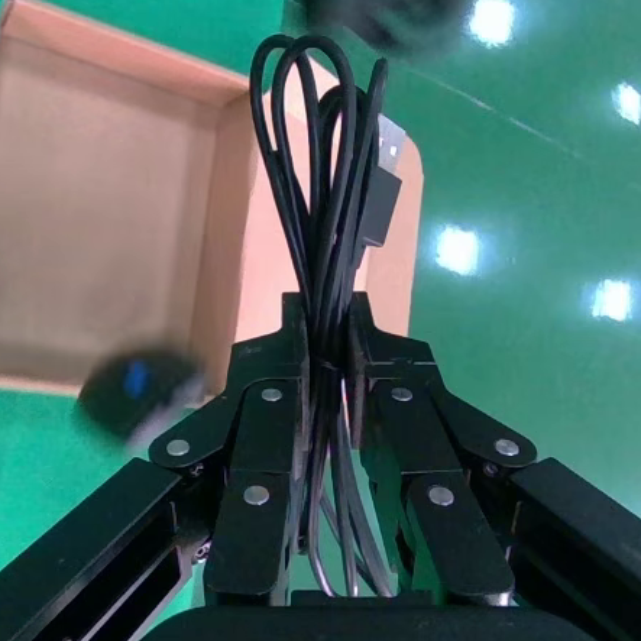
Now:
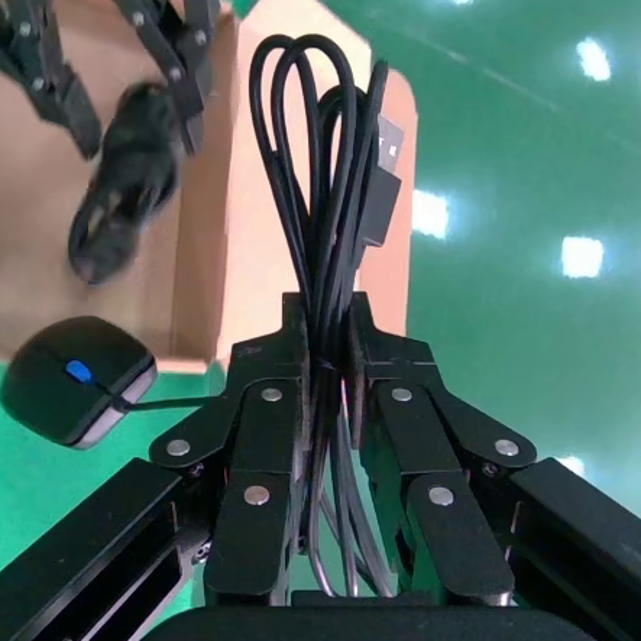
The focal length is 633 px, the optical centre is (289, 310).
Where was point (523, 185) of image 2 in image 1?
[545, 232]
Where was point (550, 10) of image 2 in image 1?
[579, 63]
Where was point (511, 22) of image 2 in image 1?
[539, 74]
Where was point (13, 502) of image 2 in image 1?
[40, 516]
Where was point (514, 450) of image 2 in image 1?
on the gripper
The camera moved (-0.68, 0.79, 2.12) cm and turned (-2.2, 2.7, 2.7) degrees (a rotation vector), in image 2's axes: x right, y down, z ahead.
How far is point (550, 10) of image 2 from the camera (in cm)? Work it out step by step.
Same point in image 1: (579, 63)
Lens distortion: small
Corrected for the turn = (579, 63) rotated by (2.2, -2.7, -2.7) degrees = (536, 27)
Parallax in y = 27 - 10 = 17 px
Pixels from centre = 27 - 310 = -283 px
Depth = (focal length · move down - pixels from centre · move ahead) / parallax = (633 · 0.79 - (-283) · 2.12) / 17 = (500.07 - (-599.96)) / 17 = 1100.03 / 17 = 64.7 cm
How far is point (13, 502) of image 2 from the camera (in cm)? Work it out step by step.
Same point in image 1: (40, 516)
Lens distortion: small
Corrected for the turn = (40, 516) rotated by (2.2, -2.7, -2.7) degrees = (18, 505)
Parallax in x = 18 - 13 = 5 px, too small to triangulate
Depth by eye ≈ 34.5 cm
